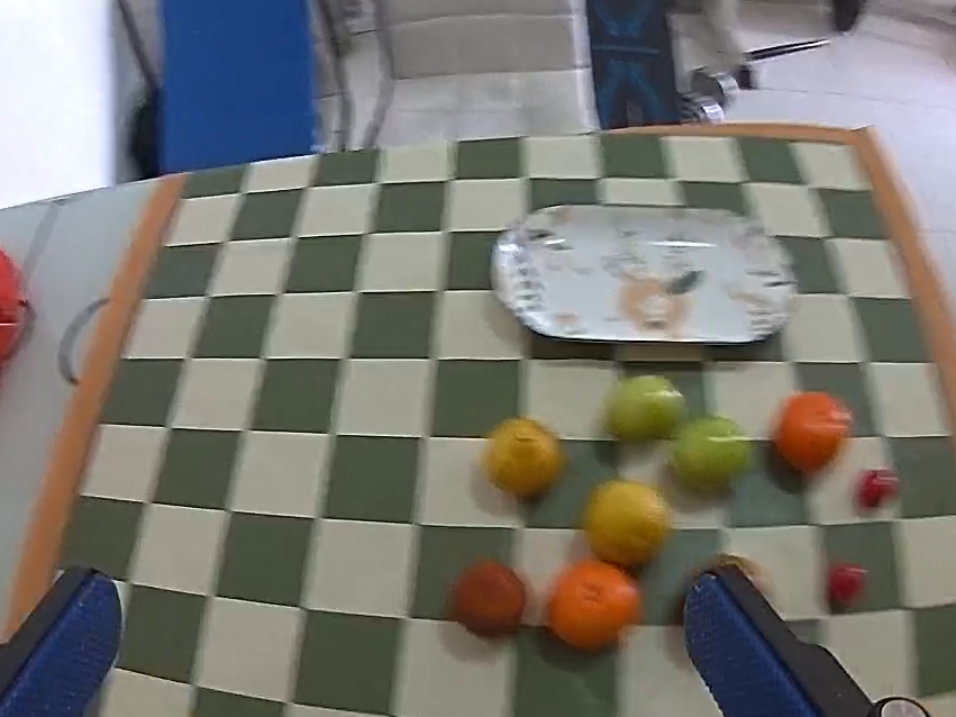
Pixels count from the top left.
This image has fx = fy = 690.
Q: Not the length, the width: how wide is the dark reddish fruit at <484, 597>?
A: About 52mm
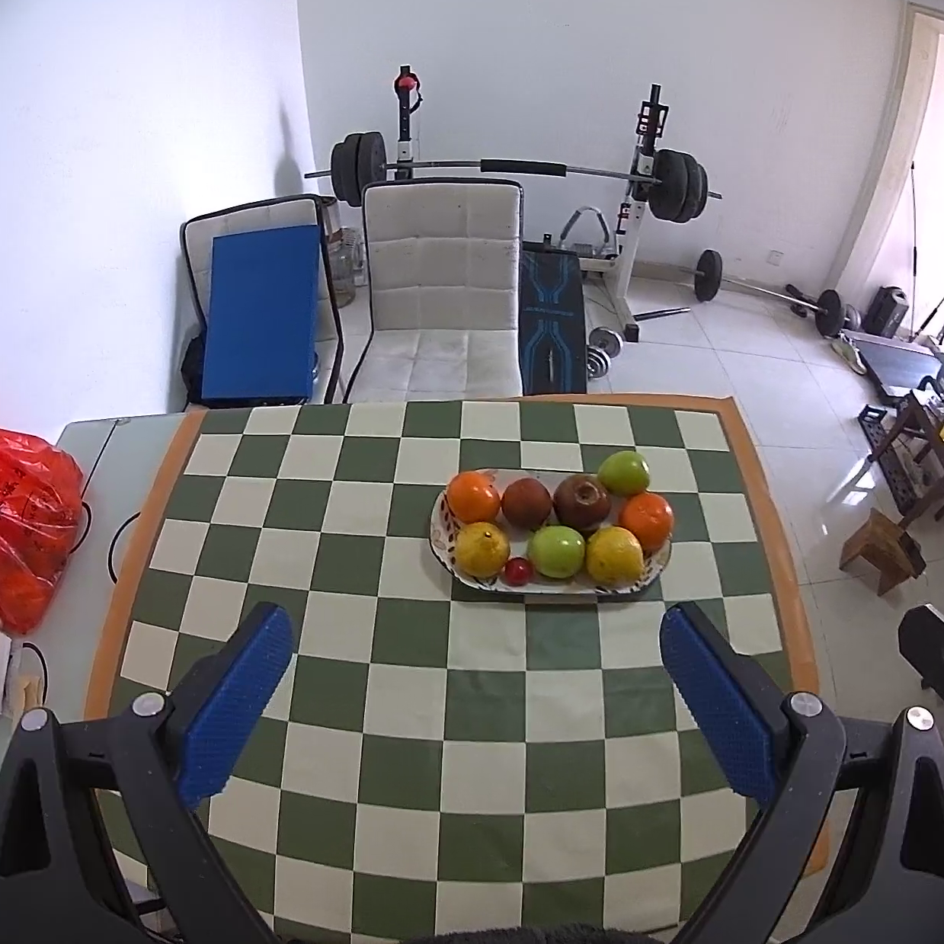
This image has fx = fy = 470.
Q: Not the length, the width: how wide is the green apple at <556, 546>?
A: About 59mm
